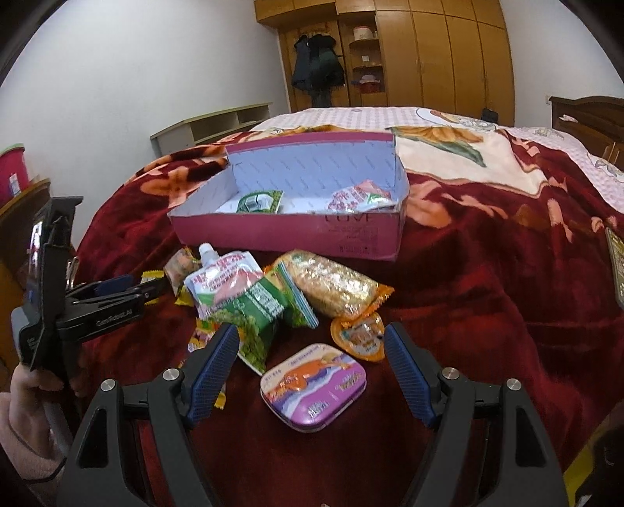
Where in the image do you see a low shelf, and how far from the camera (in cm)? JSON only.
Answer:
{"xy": [211, 127], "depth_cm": 147.0}

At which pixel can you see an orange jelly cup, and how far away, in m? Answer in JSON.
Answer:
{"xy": [361, 335], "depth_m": 0.157}

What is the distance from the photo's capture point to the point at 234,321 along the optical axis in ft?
0.544

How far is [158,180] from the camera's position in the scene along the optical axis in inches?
16.39

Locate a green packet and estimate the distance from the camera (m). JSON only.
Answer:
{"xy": [259, 202], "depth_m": 0.291}

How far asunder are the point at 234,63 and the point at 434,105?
7.300 ft

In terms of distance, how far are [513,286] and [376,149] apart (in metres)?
0.237

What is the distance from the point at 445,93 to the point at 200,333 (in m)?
3.013

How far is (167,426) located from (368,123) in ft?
3.122

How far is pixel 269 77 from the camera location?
239.2cm

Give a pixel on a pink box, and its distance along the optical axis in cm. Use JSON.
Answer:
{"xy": [296, 234], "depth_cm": 22.1}

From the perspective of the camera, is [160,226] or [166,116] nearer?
[160,226]

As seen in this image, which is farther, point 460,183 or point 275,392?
point 460,183

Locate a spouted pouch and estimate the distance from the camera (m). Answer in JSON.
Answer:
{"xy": [222, 279], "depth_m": 0.193}

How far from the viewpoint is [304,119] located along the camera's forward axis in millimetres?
927

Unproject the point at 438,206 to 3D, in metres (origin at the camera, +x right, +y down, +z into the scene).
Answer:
(0.153, -0.068, 0.260)

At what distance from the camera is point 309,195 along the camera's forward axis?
34.4 centimetres

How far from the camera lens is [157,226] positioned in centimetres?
33.4

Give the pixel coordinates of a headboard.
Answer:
(585, 117)

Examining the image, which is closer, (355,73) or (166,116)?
(166,116)

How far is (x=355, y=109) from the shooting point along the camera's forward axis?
932 millimetres

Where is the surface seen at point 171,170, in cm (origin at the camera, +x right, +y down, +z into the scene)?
(-32.7, -21.1, 45.4)

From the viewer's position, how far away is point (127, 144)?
1.069 meters
